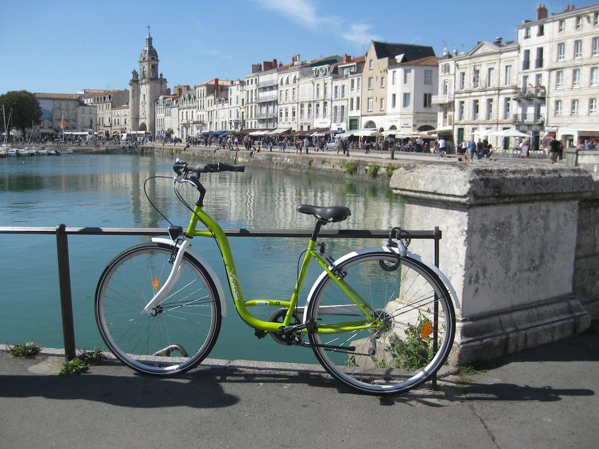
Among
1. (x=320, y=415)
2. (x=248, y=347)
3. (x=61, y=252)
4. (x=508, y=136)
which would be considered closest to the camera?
(x=320, y=415)

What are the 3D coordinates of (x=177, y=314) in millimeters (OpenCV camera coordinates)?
(-1443, 1062, 7391)

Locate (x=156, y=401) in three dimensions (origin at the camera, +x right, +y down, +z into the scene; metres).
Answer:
(-0.75, 0.92, 3.26)

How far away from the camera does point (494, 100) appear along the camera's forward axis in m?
55.3

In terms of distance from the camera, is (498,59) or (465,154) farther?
(498,59)

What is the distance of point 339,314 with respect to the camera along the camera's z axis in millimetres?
3508

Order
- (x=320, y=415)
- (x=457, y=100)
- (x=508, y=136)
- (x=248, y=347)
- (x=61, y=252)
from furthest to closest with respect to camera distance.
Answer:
(x=457, y=100), (x=508, y=136), (x=248, y=347), (x=61, y=252), (x=320, y=415)

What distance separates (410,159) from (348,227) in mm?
21616

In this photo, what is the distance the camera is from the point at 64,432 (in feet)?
9.62

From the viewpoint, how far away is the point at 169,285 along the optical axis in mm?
3533

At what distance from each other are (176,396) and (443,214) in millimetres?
1875

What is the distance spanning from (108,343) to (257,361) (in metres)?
0.90

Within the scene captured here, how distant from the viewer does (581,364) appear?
383cm

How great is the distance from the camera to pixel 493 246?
3.82m

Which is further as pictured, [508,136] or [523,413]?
[508,136]

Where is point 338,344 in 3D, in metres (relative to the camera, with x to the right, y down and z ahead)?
(0.22, 0.70, 3.65)

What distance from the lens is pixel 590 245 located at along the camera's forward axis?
4621 millimetres

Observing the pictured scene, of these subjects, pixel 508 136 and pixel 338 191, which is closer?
pixel 338 191

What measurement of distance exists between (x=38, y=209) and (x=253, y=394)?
26.0m

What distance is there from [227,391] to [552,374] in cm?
189

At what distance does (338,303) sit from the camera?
3.70m

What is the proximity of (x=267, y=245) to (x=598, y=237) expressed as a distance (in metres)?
12.6

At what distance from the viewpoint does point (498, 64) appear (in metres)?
55.2
